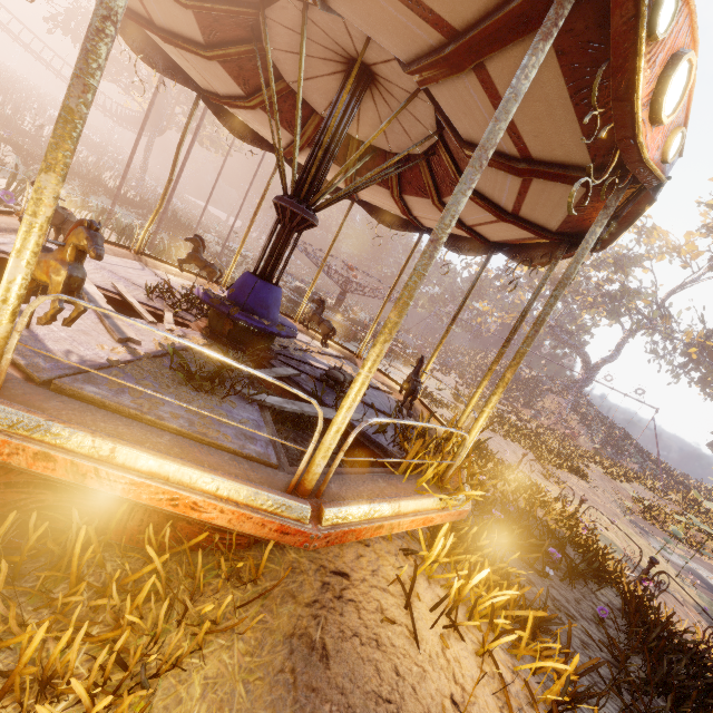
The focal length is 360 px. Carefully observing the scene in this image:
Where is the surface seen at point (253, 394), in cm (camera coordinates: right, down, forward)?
(-106, 39, 365)

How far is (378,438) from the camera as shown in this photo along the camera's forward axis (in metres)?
4.40

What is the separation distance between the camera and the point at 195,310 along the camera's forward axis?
596 centimetres

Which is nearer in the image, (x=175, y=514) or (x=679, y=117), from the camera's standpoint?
(x=175, y=514)

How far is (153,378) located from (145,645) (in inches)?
74.7

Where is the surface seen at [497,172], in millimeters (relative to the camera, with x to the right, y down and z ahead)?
(1652, -2162, 4180)

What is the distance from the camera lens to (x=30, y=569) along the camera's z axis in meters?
2.21

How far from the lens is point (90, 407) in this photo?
2207mm

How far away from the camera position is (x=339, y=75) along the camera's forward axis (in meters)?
5.22

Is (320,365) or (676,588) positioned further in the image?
(676,588)

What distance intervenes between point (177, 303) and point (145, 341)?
2241 millimetres

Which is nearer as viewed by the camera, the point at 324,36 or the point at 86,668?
the point at 86,668

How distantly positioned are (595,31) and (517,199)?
236 cm

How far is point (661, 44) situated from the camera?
2104 mm

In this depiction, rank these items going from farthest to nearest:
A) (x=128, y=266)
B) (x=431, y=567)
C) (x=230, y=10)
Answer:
(x=128, y=266), (x=230, y=10), (x=431, y=567)

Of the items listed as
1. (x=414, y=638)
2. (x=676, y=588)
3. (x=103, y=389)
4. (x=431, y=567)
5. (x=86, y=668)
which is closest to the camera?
(x=86, y=668)

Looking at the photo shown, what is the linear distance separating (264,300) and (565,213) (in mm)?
4079

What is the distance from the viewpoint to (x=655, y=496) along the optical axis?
22.7 meters

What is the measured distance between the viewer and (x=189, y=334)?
468 centimetres

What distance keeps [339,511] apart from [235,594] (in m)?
0.84

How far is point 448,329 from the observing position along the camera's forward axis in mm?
7172

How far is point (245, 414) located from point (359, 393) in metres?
1.52

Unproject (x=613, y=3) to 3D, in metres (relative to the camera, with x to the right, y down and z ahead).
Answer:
(1.36, -1.87, 1.89)
